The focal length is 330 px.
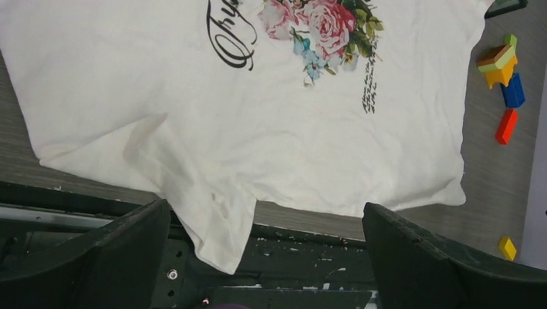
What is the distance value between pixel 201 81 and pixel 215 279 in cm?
21.8

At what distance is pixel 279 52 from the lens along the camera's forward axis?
40.9 centimetres

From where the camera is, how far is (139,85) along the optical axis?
1.070 feet

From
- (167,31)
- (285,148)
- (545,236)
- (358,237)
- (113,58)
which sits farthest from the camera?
(545,236)

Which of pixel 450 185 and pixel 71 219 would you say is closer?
pixel 71 219

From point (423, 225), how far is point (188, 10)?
0.485m

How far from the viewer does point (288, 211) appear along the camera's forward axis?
419 mm

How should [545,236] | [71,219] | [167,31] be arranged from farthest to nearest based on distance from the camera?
[545,236] > [167,31] > [71,219]

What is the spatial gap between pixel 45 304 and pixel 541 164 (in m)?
0.969

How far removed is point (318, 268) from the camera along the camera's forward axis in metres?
0.442

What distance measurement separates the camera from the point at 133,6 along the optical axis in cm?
32.3

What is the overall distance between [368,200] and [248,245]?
7.89 inches

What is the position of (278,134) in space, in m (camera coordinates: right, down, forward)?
(0.006, -0.024, 0.409)

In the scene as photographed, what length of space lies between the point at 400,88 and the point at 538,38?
20.01 inches

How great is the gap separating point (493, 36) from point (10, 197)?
32.08 inches

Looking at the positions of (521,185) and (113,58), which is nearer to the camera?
(113,58)

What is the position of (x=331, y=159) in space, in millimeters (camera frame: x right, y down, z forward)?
(78, 6, 452)

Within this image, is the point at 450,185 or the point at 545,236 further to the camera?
the point at 545,236

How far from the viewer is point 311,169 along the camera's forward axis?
1.426 ft

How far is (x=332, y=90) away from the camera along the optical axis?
452 mm

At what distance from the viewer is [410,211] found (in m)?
0.540

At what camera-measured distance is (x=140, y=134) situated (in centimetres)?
31.9

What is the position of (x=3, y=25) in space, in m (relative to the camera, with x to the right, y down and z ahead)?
(-0.220, -0.106, 0.270)
